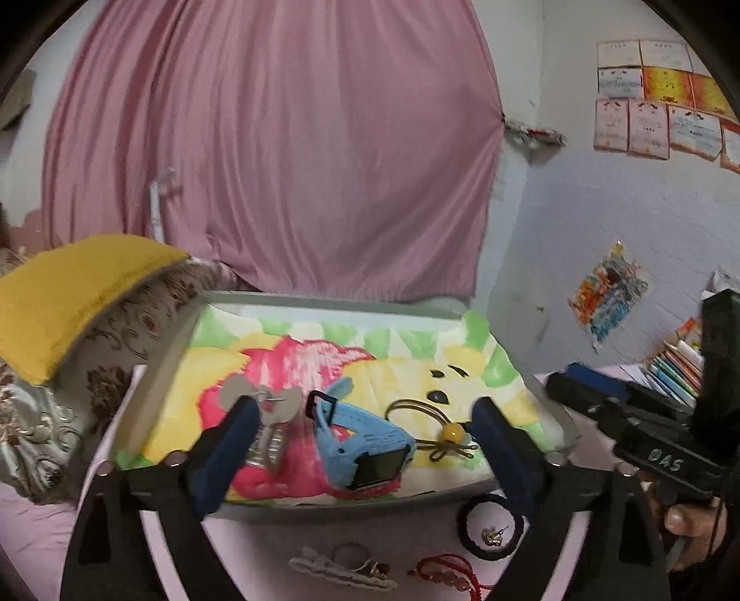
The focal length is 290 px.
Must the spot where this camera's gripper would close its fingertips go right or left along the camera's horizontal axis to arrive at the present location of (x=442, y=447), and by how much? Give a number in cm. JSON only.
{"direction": "right", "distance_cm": 5.7}

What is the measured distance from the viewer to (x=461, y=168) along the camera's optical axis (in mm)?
1119

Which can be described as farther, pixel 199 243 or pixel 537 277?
pixel 537 277

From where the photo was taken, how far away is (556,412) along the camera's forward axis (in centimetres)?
21.9

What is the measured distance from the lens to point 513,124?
3.346 feet

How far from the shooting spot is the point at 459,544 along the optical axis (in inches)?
5.15

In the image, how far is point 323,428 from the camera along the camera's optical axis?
162 millimetres

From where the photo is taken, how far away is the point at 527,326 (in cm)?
126.0

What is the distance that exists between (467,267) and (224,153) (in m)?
1.27

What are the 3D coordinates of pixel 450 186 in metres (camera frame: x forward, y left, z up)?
(1.156, -0.388, 0.621)

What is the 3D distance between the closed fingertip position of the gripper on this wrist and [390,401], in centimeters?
11.9

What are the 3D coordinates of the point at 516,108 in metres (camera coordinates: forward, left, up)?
(0.997, -0.776, 1.098)

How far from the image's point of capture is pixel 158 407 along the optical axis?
0.557 feet

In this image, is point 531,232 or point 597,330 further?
point 531,232

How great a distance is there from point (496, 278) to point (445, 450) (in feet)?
4.95

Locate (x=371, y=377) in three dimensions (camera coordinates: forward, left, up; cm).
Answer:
(27.0, -0.5, -5.3)

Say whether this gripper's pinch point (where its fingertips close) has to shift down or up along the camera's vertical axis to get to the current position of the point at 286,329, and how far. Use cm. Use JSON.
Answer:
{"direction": "up", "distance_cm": 2.5}

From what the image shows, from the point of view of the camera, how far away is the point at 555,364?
3.472ft

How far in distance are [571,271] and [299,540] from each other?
4.329 feet

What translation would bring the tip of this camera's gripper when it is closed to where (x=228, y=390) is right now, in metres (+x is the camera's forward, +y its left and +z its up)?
(0.023, 0.082, -0.006)

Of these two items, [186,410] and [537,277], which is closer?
[186,410]

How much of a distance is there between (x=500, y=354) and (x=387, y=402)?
0.16m

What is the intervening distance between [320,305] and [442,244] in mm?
1083

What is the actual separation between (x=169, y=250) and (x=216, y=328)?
537mm

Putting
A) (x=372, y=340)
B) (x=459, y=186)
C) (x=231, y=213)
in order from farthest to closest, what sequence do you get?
(x=459, y=186), (x=231, y=213), (x=372, y=340)

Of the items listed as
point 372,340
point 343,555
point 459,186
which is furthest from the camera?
point 459,186

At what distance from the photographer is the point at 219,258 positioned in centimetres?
111.8
